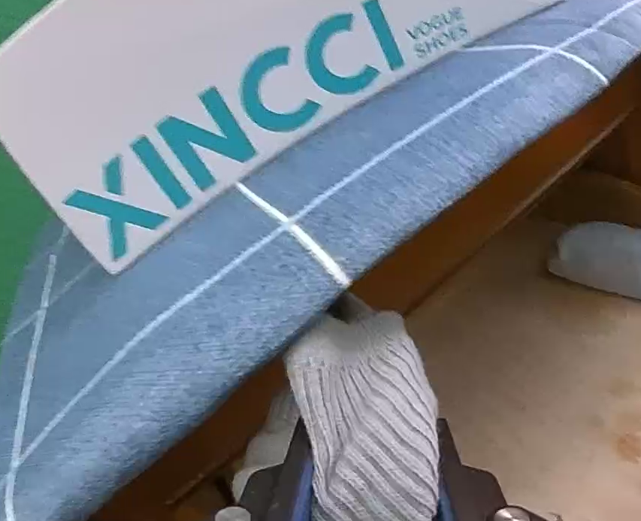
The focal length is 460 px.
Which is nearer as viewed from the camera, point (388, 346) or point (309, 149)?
point (388, 346)

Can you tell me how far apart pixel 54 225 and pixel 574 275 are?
1.514 feet

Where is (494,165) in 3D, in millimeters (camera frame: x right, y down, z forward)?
(55, -31, 138)

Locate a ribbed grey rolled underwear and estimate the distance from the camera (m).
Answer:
(367, 427), 0.095 m

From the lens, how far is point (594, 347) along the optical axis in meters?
0.279

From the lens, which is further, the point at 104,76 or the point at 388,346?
the point at 104,76

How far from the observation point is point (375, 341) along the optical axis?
0.118 meters

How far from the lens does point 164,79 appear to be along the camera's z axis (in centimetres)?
17.7

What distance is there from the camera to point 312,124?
8.18 inches

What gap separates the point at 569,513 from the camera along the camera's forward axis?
21.2cm

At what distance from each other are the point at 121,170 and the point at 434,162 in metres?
0.132

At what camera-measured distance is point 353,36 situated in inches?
7.58

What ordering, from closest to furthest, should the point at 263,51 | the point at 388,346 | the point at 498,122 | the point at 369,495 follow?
the point at 369,495, the point at 388,346, the point at 498,122, the point at 263,51

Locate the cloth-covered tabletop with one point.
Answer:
(243, 313)

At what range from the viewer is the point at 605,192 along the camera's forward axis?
31.2 centimetres

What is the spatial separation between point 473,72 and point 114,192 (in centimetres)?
16.4

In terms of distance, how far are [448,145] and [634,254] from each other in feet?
0.723

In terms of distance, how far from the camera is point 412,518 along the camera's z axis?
81mm

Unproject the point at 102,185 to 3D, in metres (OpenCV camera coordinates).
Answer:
(-0.097, -0.035, 0.187)
